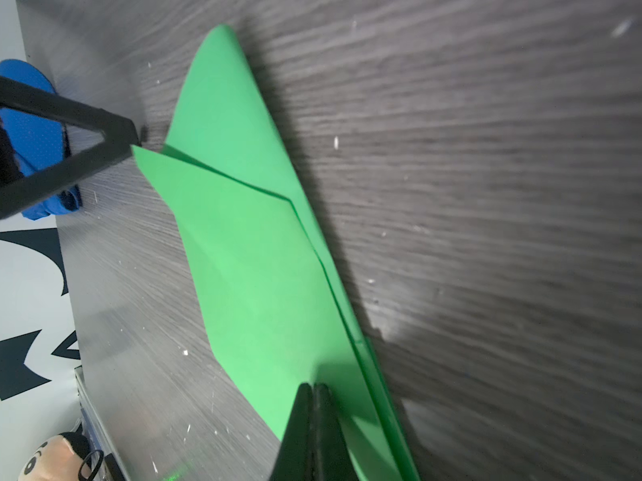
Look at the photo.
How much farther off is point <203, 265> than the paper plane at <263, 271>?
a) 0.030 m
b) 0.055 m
a) 0.030 m
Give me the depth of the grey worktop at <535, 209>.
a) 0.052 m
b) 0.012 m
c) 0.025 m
a) 0.052 m
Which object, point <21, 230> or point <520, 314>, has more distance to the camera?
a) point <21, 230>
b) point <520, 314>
a) point <21, 230>
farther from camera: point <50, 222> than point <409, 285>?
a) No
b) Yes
b) Yes
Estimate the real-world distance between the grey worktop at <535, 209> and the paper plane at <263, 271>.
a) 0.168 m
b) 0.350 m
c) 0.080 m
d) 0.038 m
c) 0.080 m
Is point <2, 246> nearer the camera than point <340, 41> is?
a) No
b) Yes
a) No
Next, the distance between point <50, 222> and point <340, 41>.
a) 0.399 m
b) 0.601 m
b) 0.601 m
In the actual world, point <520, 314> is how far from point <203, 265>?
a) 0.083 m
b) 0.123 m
b) 0.123 m
